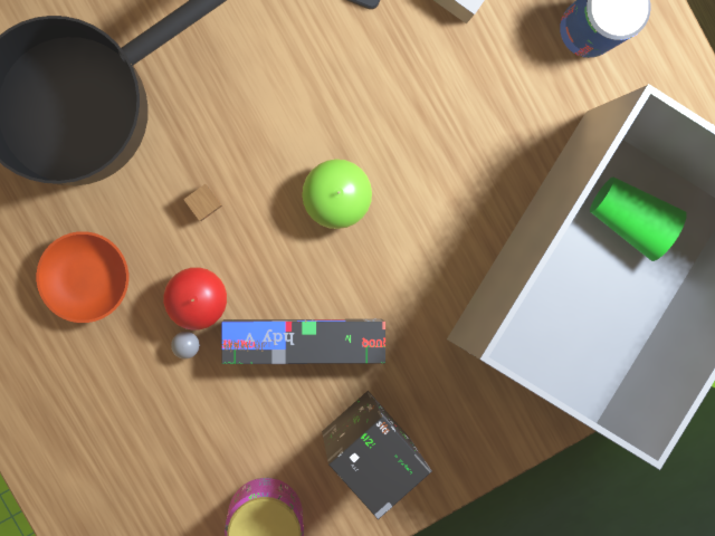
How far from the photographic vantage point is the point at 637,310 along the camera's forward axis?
4.255 ft

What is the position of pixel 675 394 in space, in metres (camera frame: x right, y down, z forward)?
(0.313, 0.125, 1.133)

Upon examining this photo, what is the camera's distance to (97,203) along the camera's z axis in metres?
1.259

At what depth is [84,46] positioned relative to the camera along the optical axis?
125.0 centimetres

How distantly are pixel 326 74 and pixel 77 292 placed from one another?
36.4 centimetres

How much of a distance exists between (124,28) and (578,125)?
51.3 centimetres

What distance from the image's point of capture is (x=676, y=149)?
120.1 cm

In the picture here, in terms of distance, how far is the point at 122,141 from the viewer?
4.118 ft

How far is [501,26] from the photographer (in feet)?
4.209

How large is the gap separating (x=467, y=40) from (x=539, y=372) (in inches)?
14.93

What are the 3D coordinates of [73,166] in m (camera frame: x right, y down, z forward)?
(-0.310, -0.110, 1.252)

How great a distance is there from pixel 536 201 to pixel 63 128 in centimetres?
52.3

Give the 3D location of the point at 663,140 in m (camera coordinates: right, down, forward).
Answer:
(0.318, -0.133, 1.199)

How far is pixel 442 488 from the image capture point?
4.233 ft

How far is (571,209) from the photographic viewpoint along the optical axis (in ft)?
3.517

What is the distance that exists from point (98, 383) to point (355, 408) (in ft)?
0.935

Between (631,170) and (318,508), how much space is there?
516mm

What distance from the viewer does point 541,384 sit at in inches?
50.86
